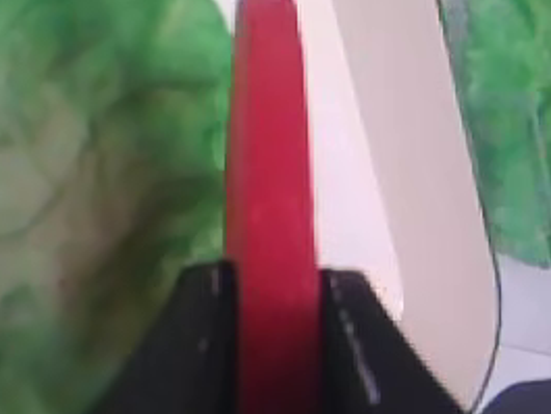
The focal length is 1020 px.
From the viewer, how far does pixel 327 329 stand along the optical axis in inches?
4.07

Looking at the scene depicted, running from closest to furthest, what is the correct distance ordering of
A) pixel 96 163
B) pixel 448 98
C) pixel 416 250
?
pixel 96 163 → pixel 448 98 → pixel 416 250

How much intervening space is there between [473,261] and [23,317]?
13.6 cm

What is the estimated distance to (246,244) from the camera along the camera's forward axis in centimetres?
10.6

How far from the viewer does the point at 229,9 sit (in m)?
0.215

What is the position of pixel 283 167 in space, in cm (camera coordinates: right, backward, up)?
(0.1, -11.1, 0.4)

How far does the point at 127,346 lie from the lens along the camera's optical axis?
18.0 centimetres

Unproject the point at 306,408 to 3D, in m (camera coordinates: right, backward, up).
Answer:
(0.003, -0.103, -0.019)

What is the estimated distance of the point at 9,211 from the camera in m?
0.159

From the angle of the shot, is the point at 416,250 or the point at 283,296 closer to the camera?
the point at 283,296

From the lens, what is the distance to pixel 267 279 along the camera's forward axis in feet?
0.340

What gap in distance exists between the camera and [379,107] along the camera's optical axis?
25.2 cm

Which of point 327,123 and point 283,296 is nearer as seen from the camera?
point 283,296

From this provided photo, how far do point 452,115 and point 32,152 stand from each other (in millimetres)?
118

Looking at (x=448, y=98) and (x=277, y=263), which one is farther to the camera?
(x=448, y=98)

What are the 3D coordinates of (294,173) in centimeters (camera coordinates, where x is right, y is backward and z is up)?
(0.2, -11.0, 0.4)

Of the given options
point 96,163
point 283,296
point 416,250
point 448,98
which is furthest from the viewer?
point 416,250

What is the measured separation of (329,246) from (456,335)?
4.8 cm

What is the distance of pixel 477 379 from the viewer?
0.268 m

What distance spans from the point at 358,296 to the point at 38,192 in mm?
71

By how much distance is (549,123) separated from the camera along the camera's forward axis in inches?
11.39
